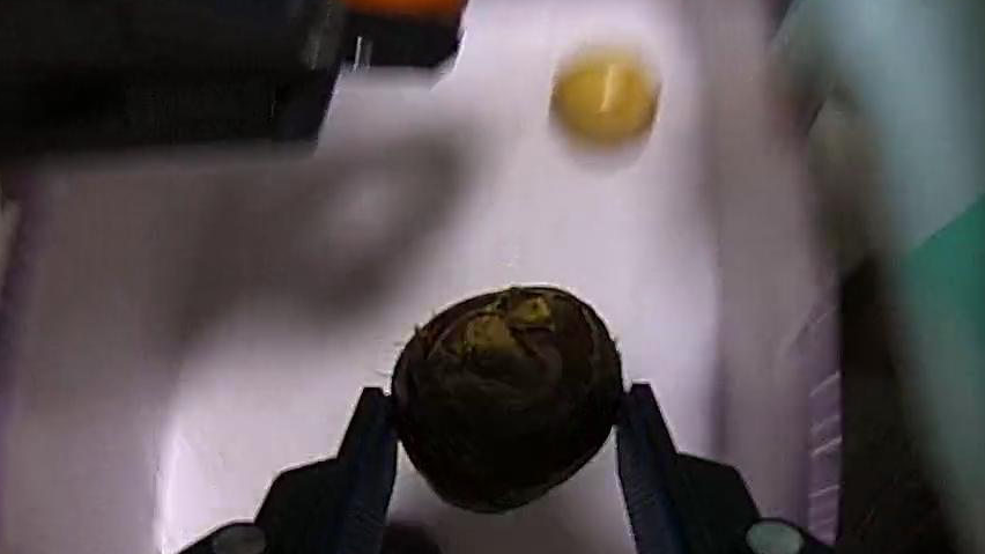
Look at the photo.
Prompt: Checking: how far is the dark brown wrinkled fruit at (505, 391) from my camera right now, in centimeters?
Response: approximately 10.9 cm

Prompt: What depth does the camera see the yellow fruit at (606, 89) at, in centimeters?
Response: approximately 30.0 cm

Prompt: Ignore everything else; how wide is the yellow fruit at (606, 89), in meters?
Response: approximately 0.049 m

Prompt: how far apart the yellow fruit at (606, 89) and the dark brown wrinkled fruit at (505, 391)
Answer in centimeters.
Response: approximately 21.4 cm

